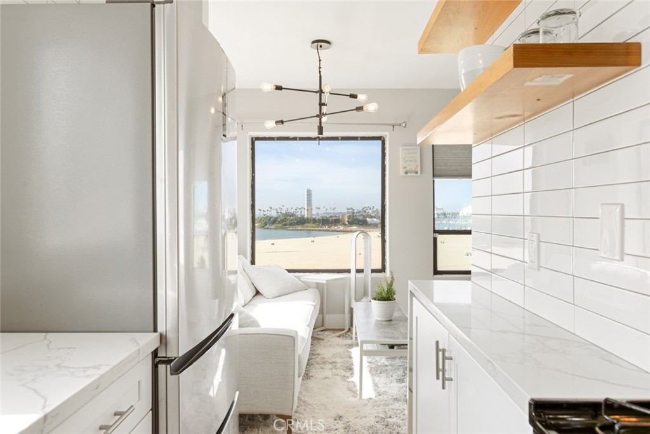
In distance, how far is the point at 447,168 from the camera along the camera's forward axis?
477cm

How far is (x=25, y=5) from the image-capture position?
1.25 meters

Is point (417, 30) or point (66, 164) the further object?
point (417, 30)

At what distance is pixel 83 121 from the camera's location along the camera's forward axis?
1.26 metres

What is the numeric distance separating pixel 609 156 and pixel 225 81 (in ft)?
4.31

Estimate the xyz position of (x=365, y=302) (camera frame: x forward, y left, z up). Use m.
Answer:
(4.01, -0.39, -0.82)

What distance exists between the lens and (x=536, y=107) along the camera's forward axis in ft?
4.18

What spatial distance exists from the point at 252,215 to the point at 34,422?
4.21 m

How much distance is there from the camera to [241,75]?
4133 millimetres

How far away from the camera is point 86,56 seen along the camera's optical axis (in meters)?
1.26

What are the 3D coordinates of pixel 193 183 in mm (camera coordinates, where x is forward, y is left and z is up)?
(1334, 424, 108)

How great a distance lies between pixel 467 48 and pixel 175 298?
47.7 inches

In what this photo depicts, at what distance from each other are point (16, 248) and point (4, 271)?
8cm

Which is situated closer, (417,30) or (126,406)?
(126,406)

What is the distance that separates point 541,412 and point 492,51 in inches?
41.0

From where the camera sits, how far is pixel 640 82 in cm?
89

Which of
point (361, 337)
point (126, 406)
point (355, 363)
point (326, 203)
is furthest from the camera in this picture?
point (326, 203)

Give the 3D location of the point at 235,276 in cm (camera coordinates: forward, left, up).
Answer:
(184, 40, -26)

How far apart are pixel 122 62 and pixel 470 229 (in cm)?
431

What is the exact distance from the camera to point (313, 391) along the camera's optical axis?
9.50 ft

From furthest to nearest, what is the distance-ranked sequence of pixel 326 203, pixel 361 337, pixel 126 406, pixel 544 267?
pixel 326 203 → pixel 361 337 → pixel 544 267 → pixel 126 406

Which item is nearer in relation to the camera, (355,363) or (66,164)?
(66,164)

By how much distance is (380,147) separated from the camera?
4.88m
